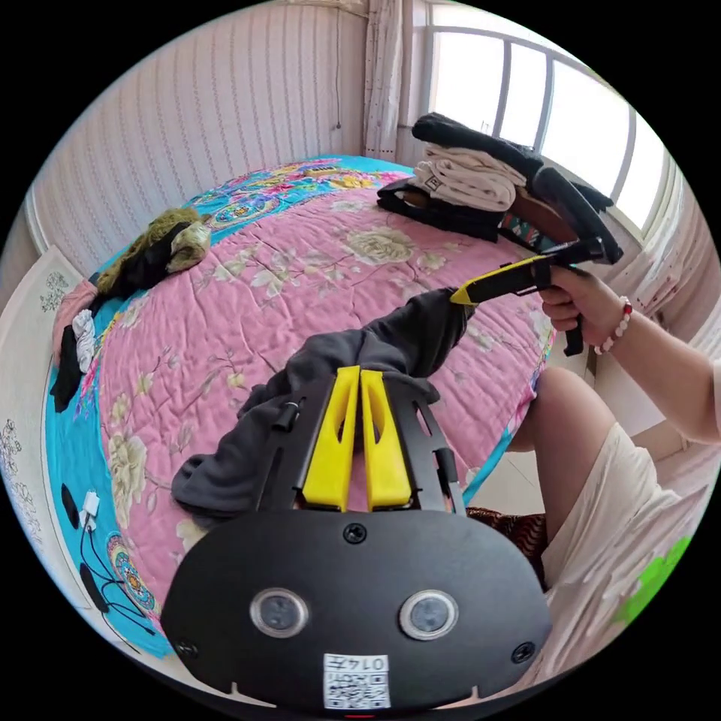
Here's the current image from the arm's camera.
Need depth of the surface at (505, 200) from the camera. Give it in centimetres. Use a full sentence.

Looking through the camera, the surface at (505, 200) is about 36.2 centimetres away.

The surface at (234, 310) and the surface at (279, 238): which one is nearer to the camera? Use a full sentence.

Of the surface at (234, 310) and the surface at (279, 238), the camera is closer to the surface at (234, 310).

Compute the depth of the surface at (463, 521) in camera coordinates. Give it in centimetres. Use a full sentence.

The surface at (463, 521) has a depth from the camera of 4.7 centimetres.

